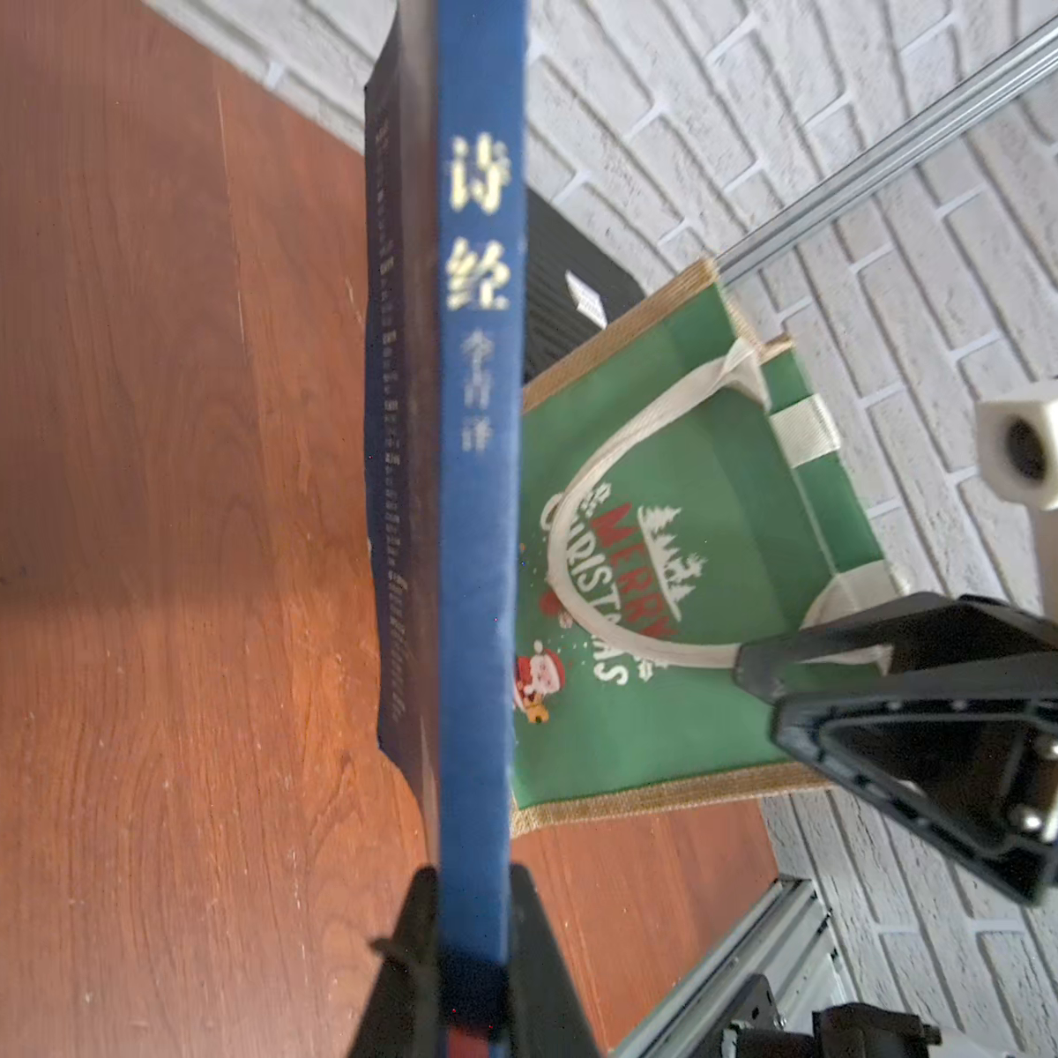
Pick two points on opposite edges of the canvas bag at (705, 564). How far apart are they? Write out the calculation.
True size: about 26.4 cm
Edge pixels: (702, 262), (708, 802)
Size in the image = sqrt((708 - 702)^2 + (802 - 262)^2) = 540 px
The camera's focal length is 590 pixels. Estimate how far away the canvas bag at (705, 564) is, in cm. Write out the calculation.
Depth = focal length * true size / size in the image = 590 * 26.4 / 540 = 28.8 cm
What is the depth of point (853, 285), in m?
0.69
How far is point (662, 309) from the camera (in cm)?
31.5
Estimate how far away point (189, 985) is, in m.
0.24
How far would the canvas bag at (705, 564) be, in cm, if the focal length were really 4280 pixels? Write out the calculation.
Depth = focal length * true size / size in the image = 4280 * 26.4 / 540 = 209.2 cm
